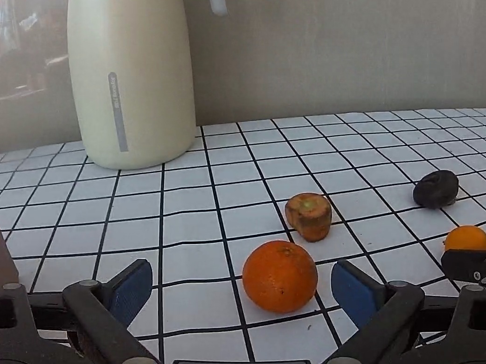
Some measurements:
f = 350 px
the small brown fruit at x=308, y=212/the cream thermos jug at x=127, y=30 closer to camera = The small brown fruit.
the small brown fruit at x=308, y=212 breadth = 0.036 m.
